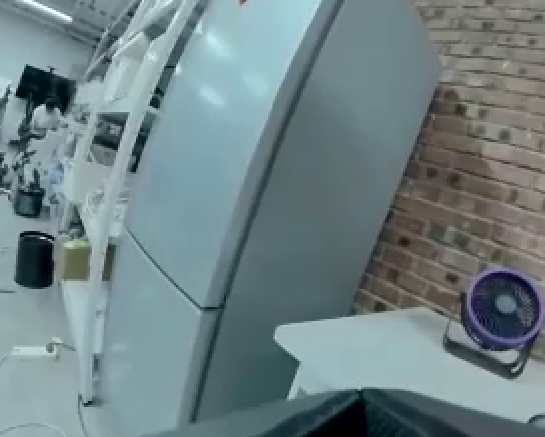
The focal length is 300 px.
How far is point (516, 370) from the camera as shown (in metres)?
0.395

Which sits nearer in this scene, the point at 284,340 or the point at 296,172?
the point at 284,340

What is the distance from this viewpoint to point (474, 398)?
319 mm

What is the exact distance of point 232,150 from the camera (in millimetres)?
537

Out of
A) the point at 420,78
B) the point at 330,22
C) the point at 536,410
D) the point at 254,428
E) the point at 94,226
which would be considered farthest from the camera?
the point at 94,226

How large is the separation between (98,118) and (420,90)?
1524 mm

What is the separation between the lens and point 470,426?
0.188 ft

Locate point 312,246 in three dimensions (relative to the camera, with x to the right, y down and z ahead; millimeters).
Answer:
(87, 62, 666)

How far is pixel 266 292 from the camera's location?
616 mm

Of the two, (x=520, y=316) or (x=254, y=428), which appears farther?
(x=520, y=316)

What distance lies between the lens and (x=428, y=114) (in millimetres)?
890

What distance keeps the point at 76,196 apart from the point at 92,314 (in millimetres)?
503

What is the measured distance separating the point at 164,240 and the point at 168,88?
0.439m

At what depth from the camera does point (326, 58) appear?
528 mm

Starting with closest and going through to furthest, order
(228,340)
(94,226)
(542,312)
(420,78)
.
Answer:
1. (542,312)
2. (228,340)
3. (420,78)
4. (94,226)

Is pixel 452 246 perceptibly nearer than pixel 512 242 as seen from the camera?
No

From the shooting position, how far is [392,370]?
364 mm

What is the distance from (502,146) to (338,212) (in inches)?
21.05

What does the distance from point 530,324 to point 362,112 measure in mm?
554

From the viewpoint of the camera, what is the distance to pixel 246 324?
60.5 cm

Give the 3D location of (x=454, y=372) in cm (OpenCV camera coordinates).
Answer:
(28.5, 25.3, 39.1)

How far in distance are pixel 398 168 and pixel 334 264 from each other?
0.341m

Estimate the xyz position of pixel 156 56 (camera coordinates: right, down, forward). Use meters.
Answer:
(-0.346, -0.459, 0.839)
